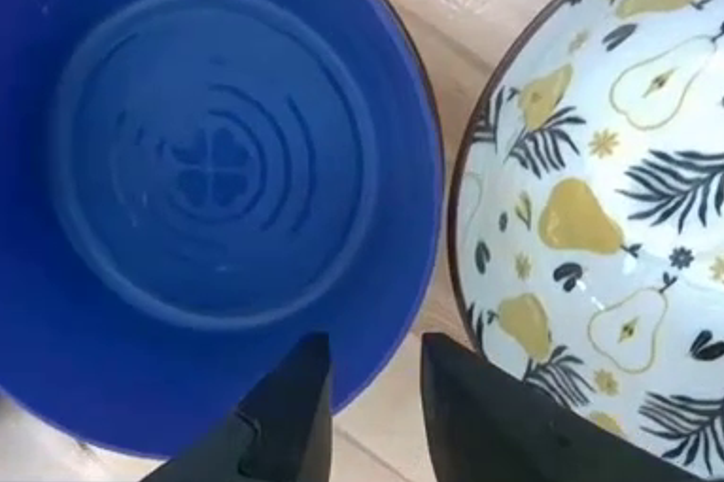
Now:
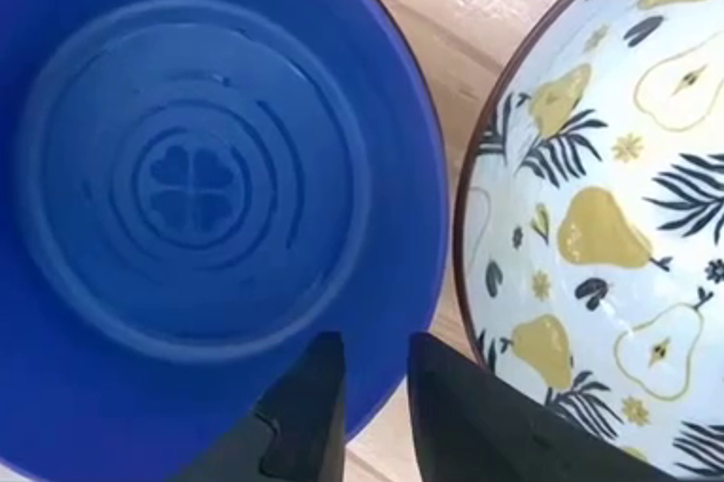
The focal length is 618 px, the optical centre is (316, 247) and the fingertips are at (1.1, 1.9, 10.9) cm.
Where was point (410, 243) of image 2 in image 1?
[409, 221]
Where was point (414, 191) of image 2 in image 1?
[414, 176]
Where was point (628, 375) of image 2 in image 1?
[600, 350]
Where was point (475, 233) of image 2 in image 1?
[467, 215]
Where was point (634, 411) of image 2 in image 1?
[605, 382]
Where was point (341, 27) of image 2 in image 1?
[353, 23]
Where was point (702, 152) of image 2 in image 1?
[669, 149]
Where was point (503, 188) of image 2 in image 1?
[493, 175]
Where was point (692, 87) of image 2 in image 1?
[661, 90]
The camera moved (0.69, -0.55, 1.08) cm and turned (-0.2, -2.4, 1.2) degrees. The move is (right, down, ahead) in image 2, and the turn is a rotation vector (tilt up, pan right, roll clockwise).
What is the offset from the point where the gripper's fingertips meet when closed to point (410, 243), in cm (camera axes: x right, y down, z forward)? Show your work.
Match in image 1: (409, 221)
Lens distortion: small
Without the rotation = (409, 221) rotated by (0.2, 2.4, -1.2) degrees = (435, 216)
Parallax in y = 216 - 243 = -27 px
Pixels from centre = 216 - 247 = -31 px
Depth = (focal length * move down - pixels from centre * move ahead) / parallax = (618 * (-0.55) - (-31) * 1.08) / (-27) = (-339.9 - (-33.48)) / (-27) = -306.42 / (-27) = 11.3 cm
Right of the camera = (x - centre x) * depth / focal length = (410 - 316) * 11.3 / 618 = 1.7 cm
Down from the camera = (y - centre y) * depth / focal length = (243 - 247) * 11.3 / 618 = -0.1 cm
From the fingertips = (right, down, depth) - fingertips = (1.7, -0.1, 11.3) - (1.1, 1.9, 10.9) = (0.6, -2.0, 0.4) cm
Between the fingers? maybe
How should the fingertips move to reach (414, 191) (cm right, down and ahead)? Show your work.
Match in image 1: (414, 176)
Lens distortion: small
Without the rotation = (414, 176) rotated by (0.2, 2.4, -1.2) degrees = (439, 171)
Parallax in x = 439 - 414 = 25 px
Pixels from centre = 439 - 316 = 123 px
Depth = (focal length * move right - pixels from centre * move ahead) / parallax = (618 * 0.69 - 123 * 1.08) / 25 = (426.42 - 132.84) / 25 = 293.58 / 25 = 11.7 cm
Right of the camera = (x - centre x) * depth / focal length = (414 - 316) * 11.7 / 618 = 1.9 cm
Down from the camera = (y - centre y) * depth / focal length = (191 - 247) * 11.7 / 618 = -1.1 cm
From the fingertips = (right, down, depth) - fingertips = (1.9, -1.1, 11.7) - (1.1, 1.9, 10.9) = (0.8, -3.0, 0.8) cm
Between the fingers? no
